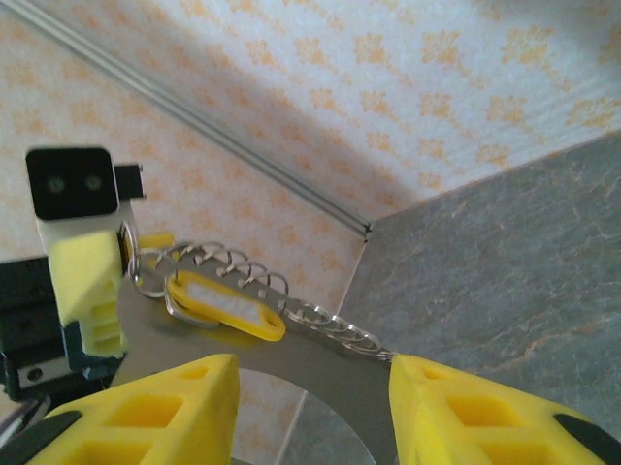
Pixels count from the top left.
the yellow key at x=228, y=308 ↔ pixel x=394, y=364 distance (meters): 0.080
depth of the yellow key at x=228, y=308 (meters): 0.148
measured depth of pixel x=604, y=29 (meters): 0.373
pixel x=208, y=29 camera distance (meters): 0.600
